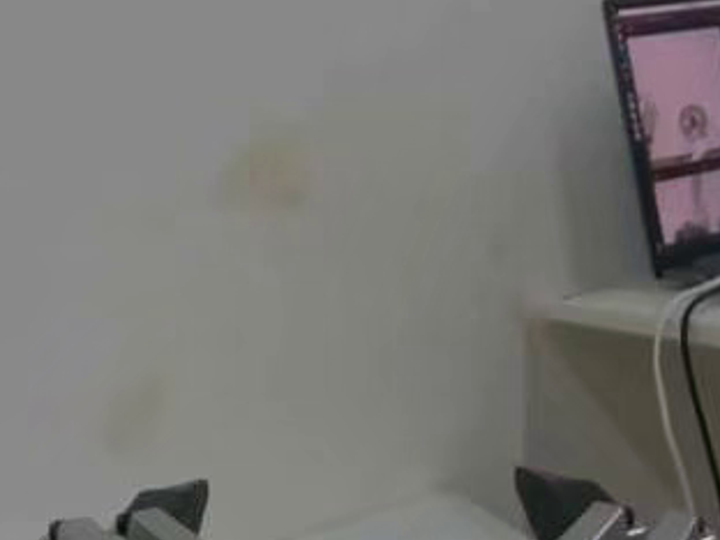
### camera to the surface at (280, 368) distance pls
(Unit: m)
0.667

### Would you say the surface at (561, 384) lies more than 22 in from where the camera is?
Yes.

